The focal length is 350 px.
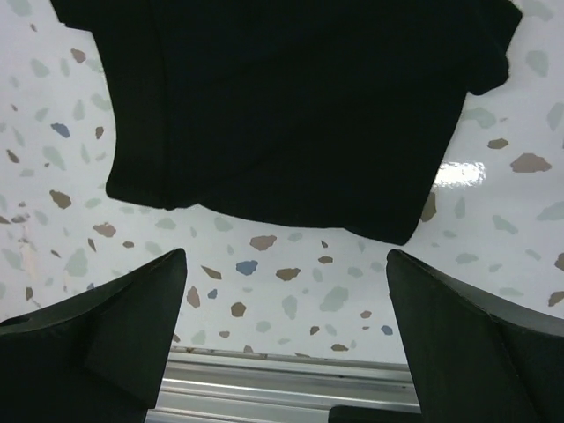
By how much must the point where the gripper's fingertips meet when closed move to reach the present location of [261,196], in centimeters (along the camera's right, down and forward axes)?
(-1.7, -3.1, 8.7)

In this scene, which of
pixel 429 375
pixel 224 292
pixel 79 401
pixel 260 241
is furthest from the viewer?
pixel 224 292

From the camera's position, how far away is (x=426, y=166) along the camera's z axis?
211 millimetres

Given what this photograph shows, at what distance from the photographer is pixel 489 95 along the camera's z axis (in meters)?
0.192

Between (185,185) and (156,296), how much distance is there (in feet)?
0.431

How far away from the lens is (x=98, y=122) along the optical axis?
0.815 feet

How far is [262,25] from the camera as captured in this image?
19.2 centimetres

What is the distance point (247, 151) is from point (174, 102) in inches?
2.14

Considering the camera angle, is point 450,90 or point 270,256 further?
point 270,256

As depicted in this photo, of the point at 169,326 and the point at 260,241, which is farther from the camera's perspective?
the point at 260,241

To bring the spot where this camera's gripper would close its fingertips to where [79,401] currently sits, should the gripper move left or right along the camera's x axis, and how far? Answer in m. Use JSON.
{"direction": "left", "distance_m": 0.044}

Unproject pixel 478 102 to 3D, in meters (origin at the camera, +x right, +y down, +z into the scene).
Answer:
(0.108, -0.065, 0.195)

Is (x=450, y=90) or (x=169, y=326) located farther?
(x=450, y=90)

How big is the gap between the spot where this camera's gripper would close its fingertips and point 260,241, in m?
0.109

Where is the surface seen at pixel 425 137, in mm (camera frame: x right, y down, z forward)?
(80, -47, 204)

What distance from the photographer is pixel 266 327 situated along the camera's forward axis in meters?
0.285

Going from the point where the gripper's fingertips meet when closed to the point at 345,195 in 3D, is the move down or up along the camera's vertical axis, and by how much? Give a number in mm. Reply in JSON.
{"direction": "up", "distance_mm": 32}

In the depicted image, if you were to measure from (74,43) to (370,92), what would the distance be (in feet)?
0.652

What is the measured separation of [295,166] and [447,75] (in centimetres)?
10.1

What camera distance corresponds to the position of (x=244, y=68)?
0.205 m

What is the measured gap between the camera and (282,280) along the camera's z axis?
265 mm

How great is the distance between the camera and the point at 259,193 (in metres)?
0.236

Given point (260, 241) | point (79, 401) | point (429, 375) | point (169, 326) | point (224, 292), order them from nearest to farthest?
point (79, 401) → point (429, 375) → point (169, 326) → point (260, 241) → point (224, 292)

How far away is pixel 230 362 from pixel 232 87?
0.232 metres

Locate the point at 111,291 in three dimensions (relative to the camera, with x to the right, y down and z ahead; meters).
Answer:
(-0.050, 0.021, 0.096)

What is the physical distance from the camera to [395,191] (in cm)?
22.0

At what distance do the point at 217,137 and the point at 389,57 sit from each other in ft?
0.372
